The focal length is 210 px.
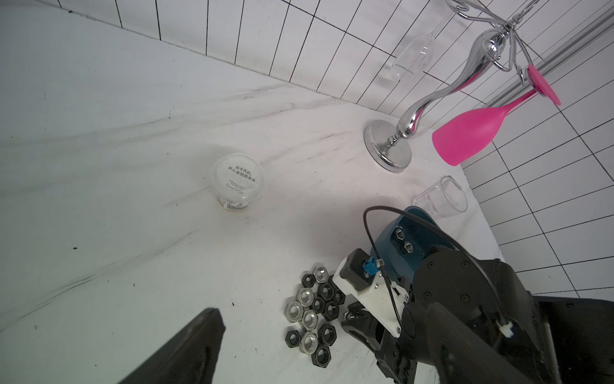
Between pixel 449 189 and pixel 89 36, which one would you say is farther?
pixel 449 189

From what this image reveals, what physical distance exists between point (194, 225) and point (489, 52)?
0.535 metres

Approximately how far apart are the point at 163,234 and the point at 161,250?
0.060 feet

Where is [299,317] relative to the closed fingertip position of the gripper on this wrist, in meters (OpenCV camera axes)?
(-0.025, 0.112, 0.205)

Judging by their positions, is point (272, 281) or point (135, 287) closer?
point (135, 287)

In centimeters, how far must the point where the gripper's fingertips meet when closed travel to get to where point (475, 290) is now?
15.1

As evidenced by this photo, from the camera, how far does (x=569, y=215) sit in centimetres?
57.1

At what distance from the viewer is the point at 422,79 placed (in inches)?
23.69

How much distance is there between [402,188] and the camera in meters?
0.548

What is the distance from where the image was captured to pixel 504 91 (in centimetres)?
69.9

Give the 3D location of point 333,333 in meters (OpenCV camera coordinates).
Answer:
(0.023, 0.191, 0.314)

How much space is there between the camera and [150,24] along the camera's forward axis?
1.257ft

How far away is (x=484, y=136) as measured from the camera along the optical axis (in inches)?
15.51

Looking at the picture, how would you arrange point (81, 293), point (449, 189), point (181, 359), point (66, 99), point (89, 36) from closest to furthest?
point (181, 359) < point (81, 293) < point (66, 99) < point (89, 36) < point (449, 189)

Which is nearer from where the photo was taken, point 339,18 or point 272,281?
point 272,281

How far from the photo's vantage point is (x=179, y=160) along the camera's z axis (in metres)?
0.322

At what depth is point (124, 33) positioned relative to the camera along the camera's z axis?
0.373m

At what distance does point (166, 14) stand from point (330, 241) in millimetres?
473

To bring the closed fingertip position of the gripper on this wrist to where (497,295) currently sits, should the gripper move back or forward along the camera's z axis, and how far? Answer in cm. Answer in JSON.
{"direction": "forward", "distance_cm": 6.4}

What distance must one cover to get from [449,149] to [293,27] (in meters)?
0.387

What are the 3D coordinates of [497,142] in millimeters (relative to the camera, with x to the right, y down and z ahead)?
(598, -159, 718)

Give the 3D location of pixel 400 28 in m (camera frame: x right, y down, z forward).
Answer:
(0.184, -0.341, 0.478)

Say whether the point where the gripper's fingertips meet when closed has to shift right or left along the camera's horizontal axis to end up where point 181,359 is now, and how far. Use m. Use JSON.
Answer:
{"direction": "left", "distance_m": 0.046}

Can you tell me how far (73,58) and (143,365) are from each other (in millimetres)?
459

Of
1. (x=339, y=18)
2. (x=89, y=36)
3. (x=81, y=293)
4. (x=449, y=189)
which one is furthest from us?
(x=449, y=189)

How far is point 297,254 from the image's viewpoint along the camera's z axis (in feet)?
1.137

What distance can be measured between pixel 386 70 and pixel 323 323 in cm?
55.9
